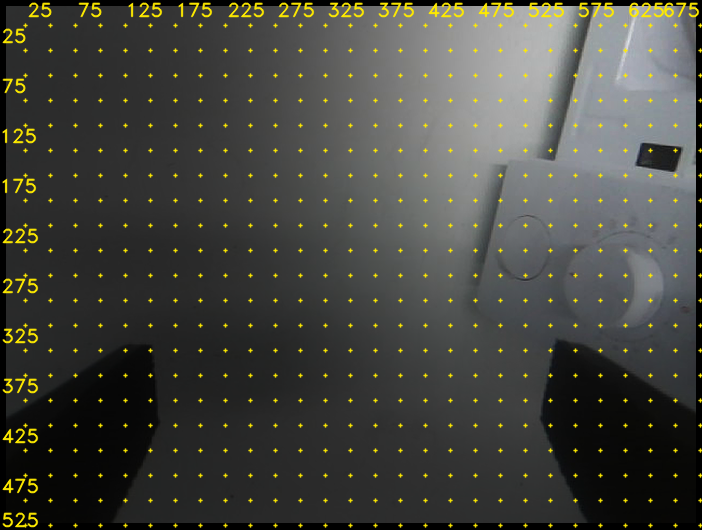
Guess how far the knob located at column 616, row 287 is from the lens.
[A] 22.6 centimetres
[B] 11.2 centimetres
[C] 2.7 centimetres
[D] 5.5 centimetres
[A] 22.6 centimetres
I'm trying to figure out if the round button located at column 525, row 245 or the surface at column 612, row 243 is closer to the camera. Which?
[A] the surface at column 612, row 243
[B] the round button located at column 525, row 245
[A] the surface at column 612, row 243
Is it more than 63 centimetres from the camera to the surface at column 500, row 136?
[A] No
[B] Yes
[A] No
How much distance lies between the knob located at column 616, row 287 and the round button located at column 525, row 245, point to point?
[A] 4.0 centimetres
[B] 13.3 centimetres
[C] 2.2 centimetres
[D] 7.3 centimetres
[D] 7.3 centimetres
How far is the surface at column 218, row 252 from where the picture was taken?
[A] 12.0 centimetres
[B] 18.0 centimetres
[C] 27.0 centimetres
[C] 27.0 centimetres
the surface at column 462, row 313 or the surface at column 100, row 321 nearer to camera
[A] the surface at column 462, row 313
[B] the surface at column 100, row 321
[B] the surface at column 100, row 321
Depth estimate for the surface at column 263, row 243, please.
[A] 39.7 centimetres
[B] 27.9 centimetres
[B] 27.9 centimetres
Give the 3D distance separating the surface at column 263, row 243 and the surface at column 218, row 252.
2.3 centimetres.
